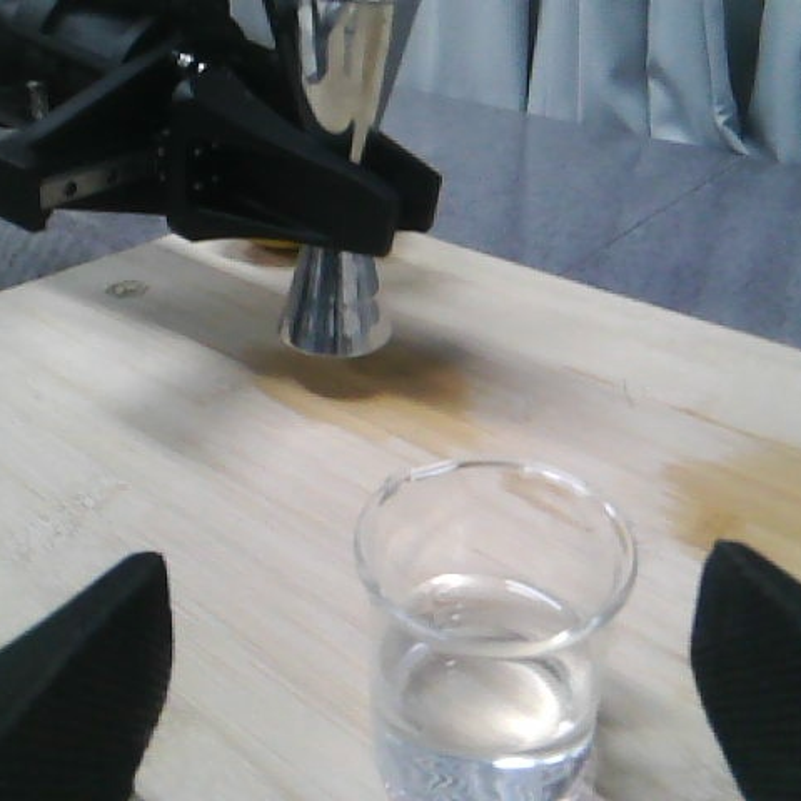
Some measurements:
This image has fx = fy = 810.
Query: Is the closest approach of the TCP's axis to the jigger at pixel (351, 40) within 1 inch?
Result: nope
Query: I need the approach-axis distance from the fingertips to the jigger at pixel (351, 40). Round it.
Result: Around 15 centimeters forward.
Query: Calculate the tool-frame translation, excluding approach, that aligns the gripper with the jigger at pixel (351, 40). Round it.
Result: It's 2 centimeters left and 8 centimeters up.
